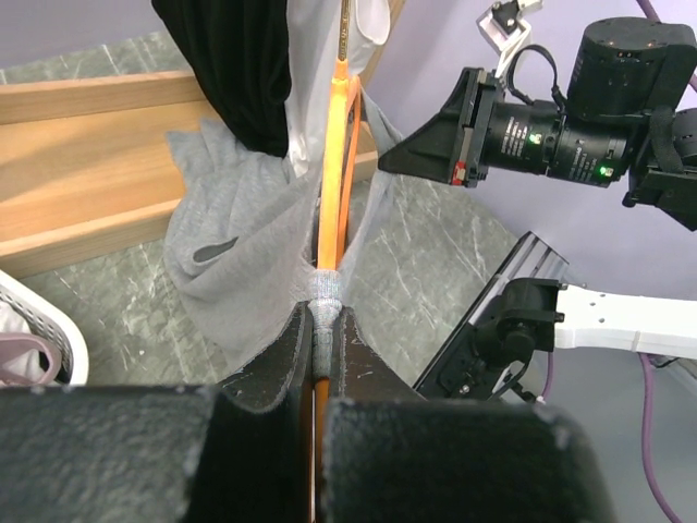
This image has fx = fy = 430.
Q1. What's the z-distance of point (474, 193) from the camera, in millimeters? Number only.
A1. 825

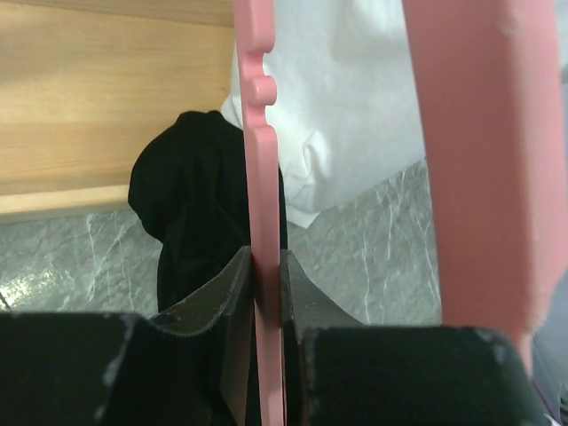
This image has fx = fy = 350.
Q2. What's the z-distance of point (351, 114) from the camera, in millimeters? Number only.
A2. 335

